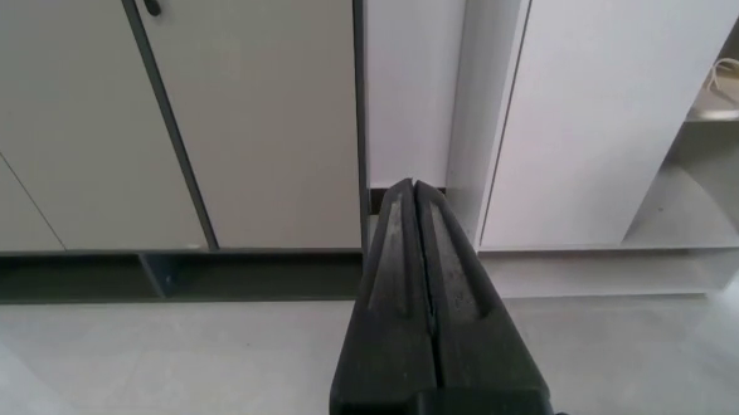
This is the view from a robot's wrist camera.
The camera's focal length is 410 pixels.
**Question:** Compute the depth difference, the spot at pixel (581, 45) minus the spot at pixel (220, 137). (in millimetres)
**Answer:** -68 mm

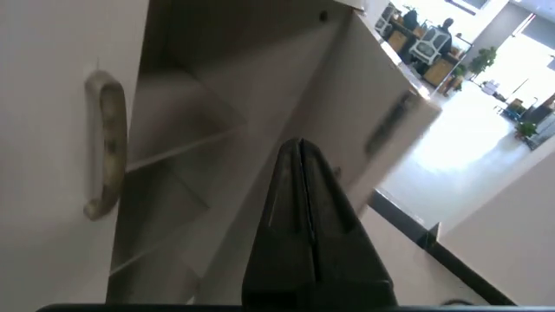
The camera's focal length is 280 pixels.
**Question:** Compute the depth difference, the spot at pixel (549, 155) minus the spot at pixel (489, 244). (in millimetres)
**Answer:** -178 mm

